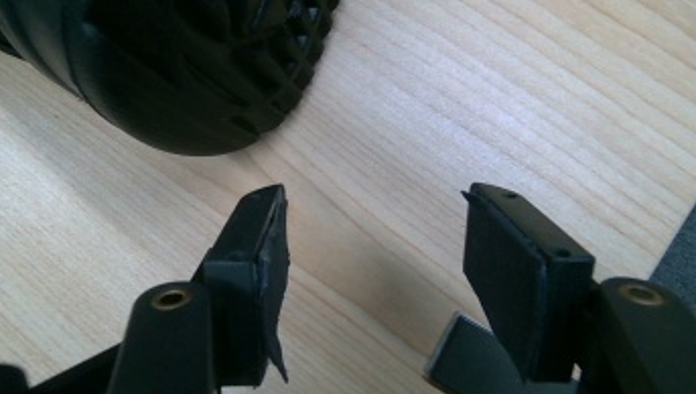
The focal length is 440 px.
What's the distance from my viewpoint to the surface at (585, 74) (inches)? Use a full sentence. -> Along the camera's viewing axis, the surface at (585, 74) is 5.9 inches out.
How far away does the surface at (410, 112) sit from the point where this was shot (inches)? Use a full sentence. -> The distance from the camera to the surface at (410, 112) is 5.7 inches.
distance from camera to the surface at (366, 80) (inches)? Use a full sentence. -> In camera coordinates, the surface at (366, 80) has a depth of 5.8 inches.
camera to the surface at (569, 120) distance pls
Measure in inches. Use a full sentence. -> The picture puts the surface at (569, 120) at a depth of 5.8 inches.
How far is it from the surface at (410, 112) over to the surface at (380, 204) (inches)? Use a full sentence. -> The real-world distance between the surface at (410, 112) and the surface at (380, 204) is approximately 1.3 inches.
Measure how far the surface at (366, 80) and the surface at (585, 74) are from each other. Measure in inches. Use a full sentence. -> The real-world distance between the surface at (366, 80) and the surface at (585, 74) is approximately 2.9 inches.
What is the depth value of the surface at (589, 110) (inches)? Tell me briefly. -> The depth of the surface at (589, 110) is 5.8 inches.
